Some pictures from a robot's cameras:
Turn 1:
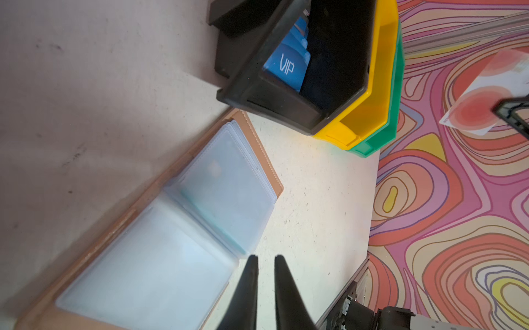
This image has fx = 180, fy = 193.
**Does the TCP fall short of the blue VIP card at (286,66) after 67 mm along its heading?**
Yes.

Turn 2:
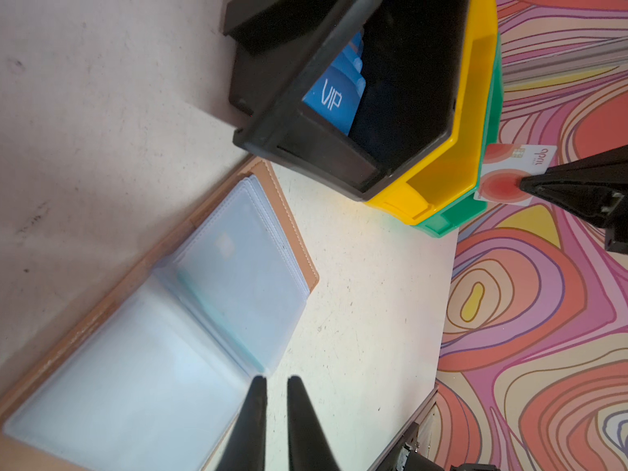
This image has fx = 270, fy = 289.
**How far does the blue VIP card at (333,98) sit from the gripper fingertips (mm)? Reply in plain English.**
162 mm.

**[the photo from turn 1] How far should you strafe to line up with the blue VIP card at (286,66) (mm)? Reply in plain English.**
About 21 mm right.

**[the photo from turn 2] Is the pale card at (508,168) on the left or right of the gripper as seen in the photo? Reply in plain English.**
right

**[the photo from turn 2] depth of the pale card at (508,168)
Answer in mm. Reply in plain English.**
Maybe 294 mm.

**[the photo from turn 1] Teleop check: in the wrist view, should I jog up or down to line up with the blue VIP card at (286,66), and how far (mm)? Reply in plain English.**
The blue VIP card at (286,66) is 84 mm up.

